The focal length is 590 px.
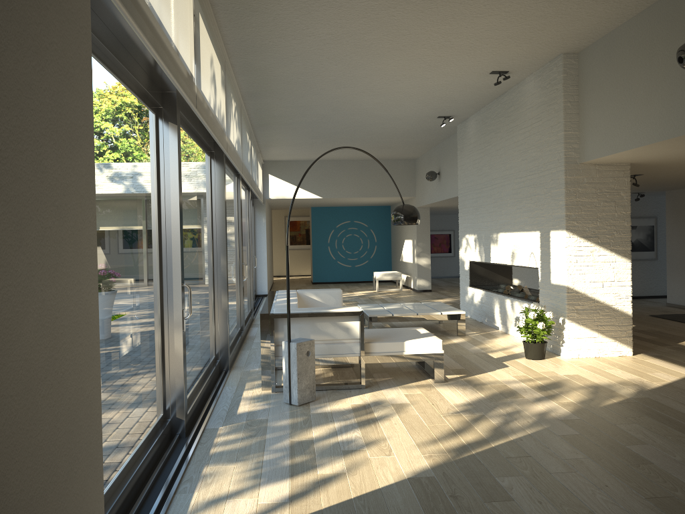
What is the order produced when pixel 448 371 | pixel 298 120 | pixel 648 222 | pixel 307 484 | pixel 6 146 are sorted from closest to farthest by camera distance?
pixel 6 146
pixel 307 484
pixel 448 371
pixel 298 120
pixel 648 222

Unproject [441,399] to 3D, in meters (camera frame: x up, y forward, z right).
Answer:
(-1.15, 4.55, 0.76)

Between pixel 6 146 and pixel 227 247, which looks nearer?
pixel 6 146

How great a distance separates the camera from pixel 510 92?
7318 mm

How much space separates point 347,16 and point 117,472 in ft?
12.3

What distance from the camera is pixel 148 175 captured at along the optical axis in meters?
3.53

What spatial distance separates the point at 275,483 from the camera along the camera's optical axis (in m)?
3.03

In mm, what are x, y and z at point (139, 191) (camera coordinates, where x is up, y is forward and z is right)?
(326, 3319, -1136)

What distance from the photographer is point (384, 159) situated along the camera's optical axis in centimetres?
1350

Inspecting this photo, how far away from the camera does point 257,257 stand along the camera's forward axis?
13.3 metres

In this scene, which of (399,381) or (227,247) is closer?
(399,381)

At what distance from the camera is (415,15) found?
15.8ft

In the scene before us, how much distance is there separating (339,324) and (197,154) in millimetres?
1826

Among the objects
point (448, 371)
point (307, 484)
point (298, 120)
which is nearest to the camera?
point (307, 484)

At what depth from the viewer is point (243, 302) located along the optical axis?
7.52m

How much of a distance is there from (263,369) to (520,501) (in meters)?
2.62

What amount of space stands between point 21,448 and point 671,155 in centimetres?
576

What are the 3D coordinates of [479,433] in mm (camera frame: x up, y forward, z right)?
(-1159, 3738, 866)

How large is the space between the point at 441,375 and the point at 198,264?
88.1 inches

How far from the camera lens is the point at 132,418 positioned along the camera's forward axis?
3075 millimetres

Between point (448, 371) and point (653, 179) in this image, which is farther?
point (653, 179)

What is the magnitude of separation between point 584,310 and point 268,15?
4.09 metres

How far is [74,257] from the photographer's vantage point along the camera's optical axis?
5.52 ft
